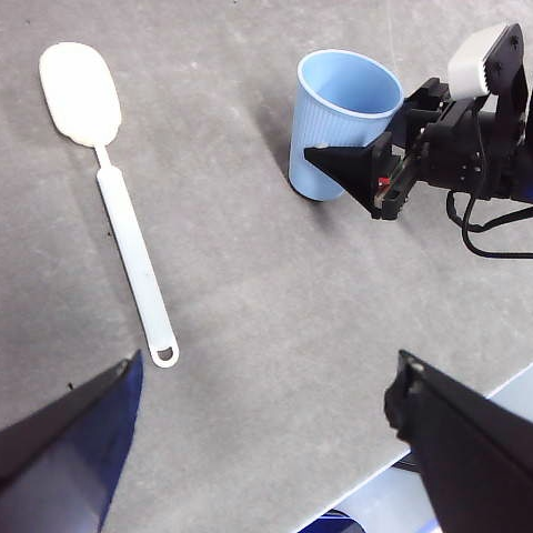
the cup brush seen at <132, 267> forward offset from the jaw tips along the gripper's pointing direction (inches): 9.2
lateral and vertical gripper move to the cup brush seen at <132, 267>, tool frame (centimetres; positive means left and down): 10.1, 5.9
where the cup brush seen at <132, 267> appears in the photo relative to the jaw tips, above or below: above
